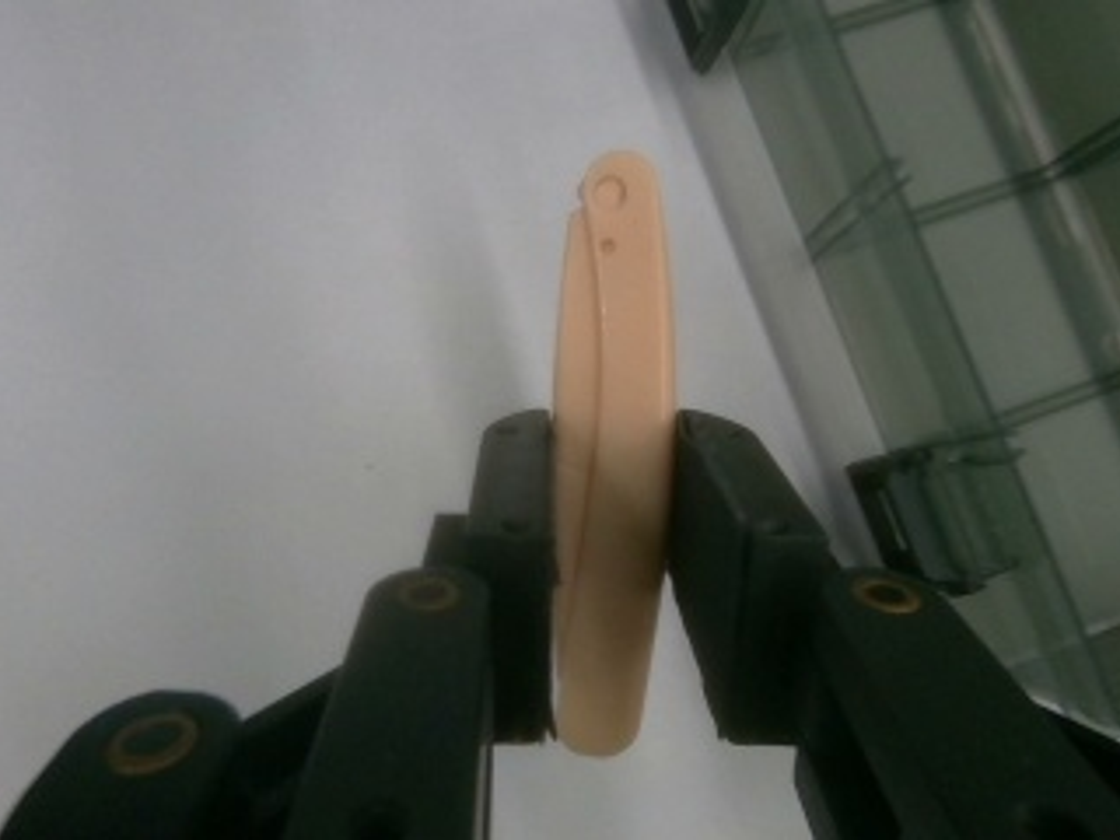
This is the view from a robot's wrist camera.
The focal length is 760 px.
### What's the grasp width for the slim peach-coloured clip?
That'd be about 1.3 centimeters.

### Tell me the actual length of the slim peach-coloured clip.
around 7.4 centimeters

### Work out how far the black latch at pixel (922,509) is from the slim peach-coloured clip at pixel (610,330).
8.4 centimeters or so.

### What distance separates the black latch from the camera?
Maybe 13.7 centimeters.

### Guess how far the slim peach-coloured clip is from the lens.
I'd say 8.4 centimeters.

